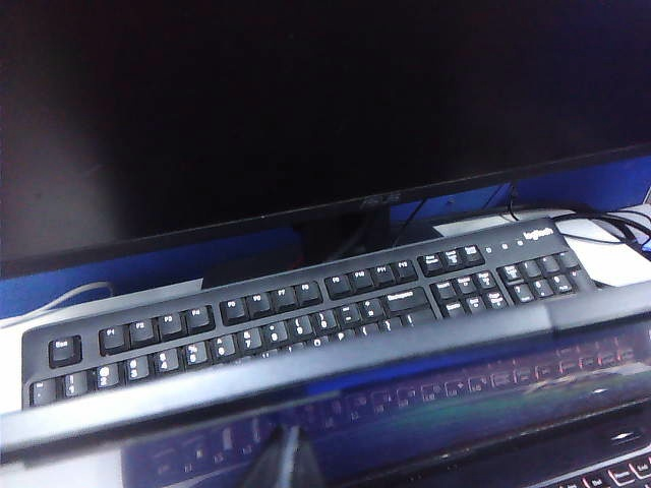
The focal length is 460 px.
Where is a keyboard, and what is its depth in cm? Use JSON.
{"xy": [425, 284], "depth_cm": 37.9}
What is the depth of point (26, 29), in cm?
19.5
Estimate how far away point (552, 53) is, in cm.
28.5
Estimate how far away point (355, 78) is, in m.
0.26
